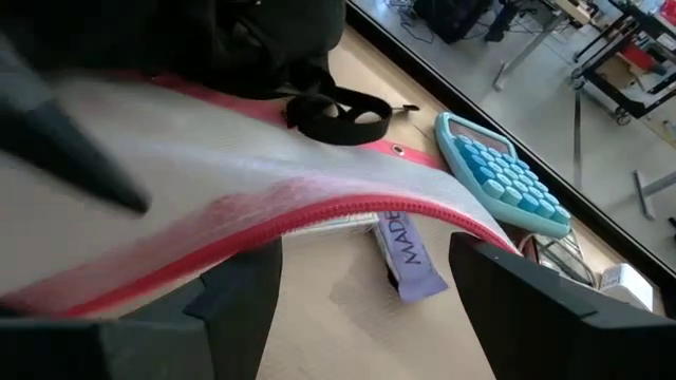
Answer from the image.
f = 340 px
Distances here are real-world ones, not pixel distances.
Input: How far is the spot at pixel (518, 328) away from the spot at pixel (479, 64)? Roughly is fine.
Output: About 3339 mm
Input: What is the distance between the camera and the spot at pixel (648, 72)? Roughly is fine.
Output: About 3608 mm
Input: Camera-to-spot at pixel (33, 157) range? Roughly is fine.
Output: About 78 mm
Input: Does the spot at pixel (479, 64) appear closer to the camera than the spot at pixel (522, 260) in this picture?
Output: No
Input: Which one is deeper in the image, the spot at pixel (365, 304) or the spot at pixel (518, 328)?
Output: The spot at pixel (365, 304)
